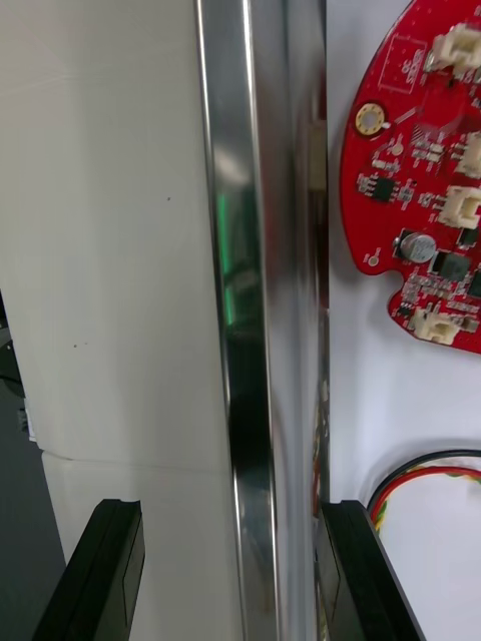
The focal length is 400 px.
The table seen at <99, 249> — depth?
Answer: 12.4 cm
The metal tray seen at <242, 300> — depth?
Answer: 8.6 cm
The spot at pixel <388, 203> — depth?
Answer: 9.0 cm
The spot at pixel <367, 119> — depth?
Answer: 8.5 cm
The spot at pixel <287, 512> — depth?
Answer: 10.6 cm
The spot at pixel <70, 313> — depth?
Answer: 13.3 cm
